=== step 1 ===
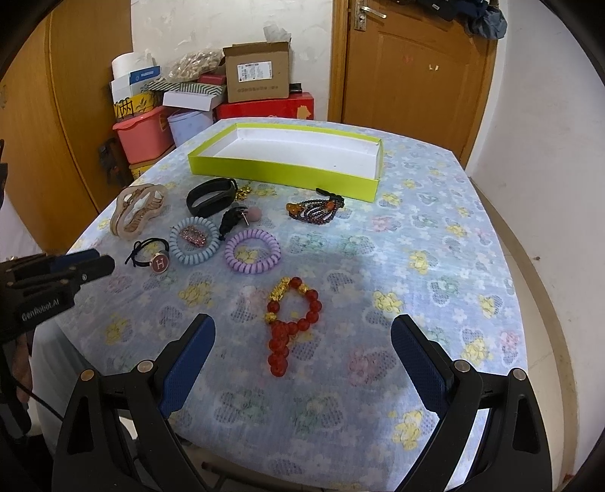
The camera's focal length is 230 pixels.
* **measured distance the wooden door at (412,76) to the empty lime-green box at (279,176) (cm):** 103.9
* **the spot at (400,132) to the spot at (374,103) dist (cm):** 22.0
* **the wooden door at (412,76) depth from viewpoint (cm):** 76.4
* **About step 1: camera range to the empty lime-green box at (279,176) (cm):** 28.6
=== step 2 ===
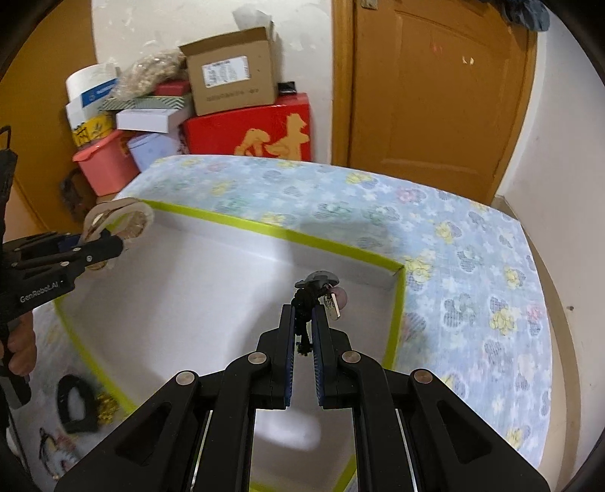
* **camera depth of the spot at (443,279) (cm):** 16.6
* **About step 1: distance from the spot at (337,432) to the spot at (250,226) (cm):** 20.7
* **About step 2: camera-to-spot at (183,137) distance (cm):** 61.1
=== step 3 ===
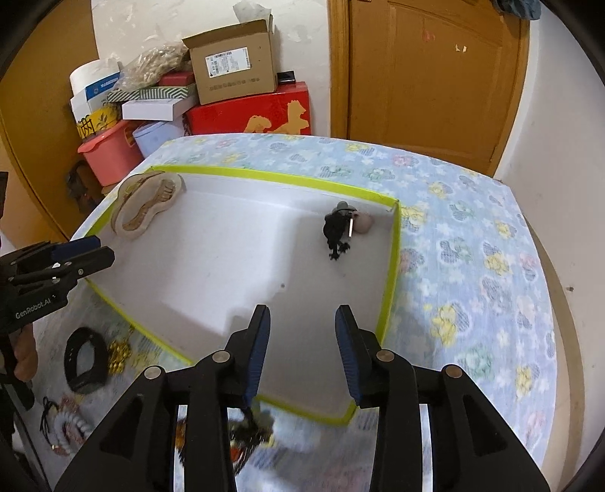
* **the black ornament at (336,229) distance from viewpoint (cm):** 17.0
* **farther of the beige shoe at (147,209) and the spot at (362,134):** spot at (362,134)
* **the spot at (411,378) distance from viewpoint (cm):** 6.3
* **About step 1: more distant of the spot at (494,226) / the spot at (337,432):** spot at (494,226)
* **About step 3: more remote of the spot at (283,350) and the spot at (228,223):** spot at (228,223)
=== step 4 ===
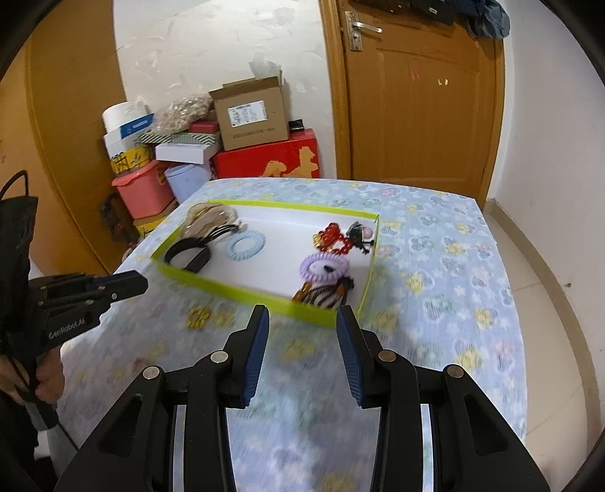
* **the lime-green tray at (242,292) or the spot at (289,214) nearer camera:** lime-green tray at (242,292)
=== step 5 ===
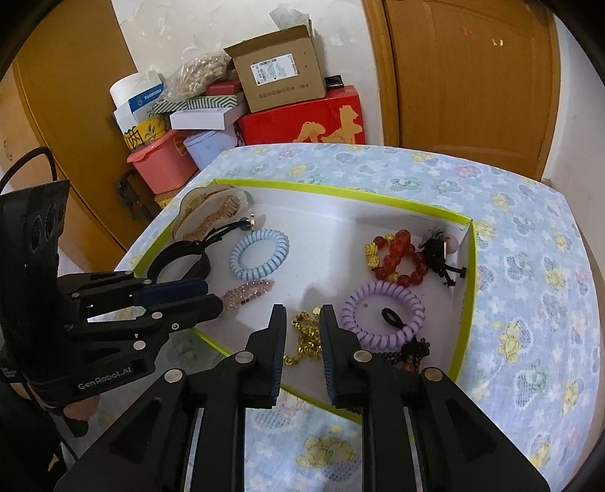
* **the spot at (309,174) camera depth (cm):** 27.4
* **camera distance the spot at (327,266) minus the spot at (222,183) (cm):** -7.6
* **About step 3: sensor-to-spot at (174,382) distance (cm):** 6.5
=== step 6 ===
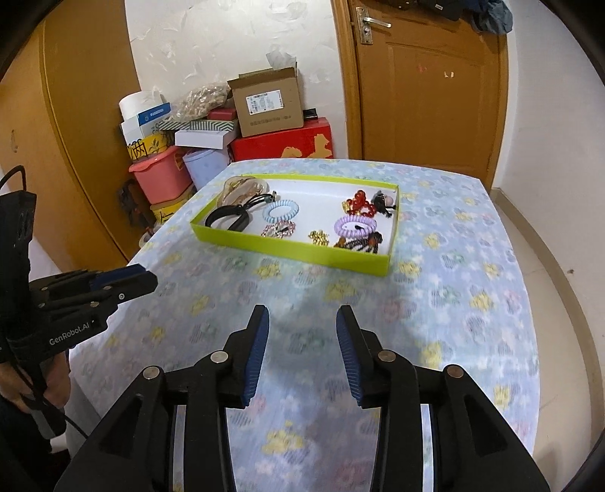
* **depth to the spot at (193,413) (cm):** 5.0
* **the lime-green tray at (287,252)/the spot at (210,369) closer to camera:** spot at (210,369)
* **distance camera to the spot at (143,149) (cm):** 69.9
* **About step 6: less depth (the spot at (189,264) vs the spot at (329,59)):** spot at (189,264)
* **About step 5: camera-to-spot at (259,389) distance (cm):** 6.7
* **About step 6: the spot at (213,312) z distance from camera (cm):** 23.8
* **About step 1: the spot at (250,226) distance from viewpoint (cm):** 24.2
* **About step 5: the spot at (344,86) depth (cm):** 65.3
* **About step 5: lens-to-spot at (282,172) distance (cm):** 29.4
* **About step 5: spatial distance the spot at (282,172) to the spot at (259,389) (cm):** 27.4
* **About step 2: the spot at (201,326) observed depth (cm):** 14.9
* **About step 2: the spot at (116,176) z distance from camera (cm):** 57.6
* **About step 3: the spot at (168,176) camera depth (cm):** 21.1
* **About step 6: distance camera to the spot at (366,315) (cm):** 21.1
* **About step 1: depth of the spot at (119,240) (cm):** 22.9
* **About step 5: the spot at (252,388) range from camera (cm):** 6.7
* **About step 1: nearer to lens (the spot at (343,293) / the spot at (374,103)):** spot at (343,293)
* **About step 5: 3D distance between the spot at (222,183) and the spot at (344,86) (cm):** 68.5
